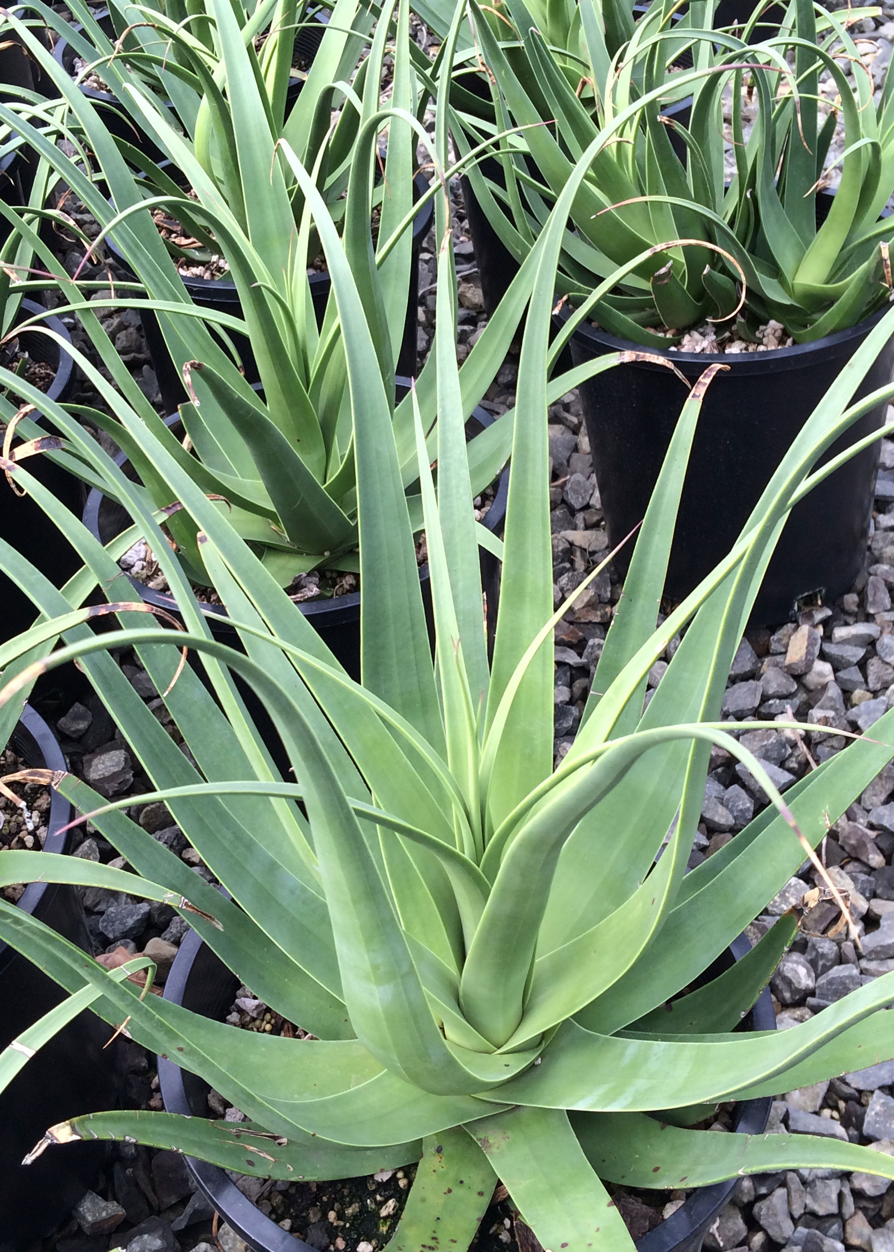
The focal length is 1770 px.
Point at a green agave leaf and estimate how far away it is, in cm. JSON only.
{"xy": [378, 511], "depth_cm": 85.4}
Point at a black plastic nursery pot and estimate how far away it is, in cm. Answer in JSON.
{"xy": [317, 611], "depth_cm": 113.2}
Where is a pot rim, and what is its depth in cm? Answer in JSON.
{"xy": [311, 609], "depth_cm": 113.4}
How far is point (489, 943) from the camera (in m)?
0.818
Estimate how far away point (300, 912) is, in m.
0.883
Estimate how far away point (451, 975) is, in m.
0.867
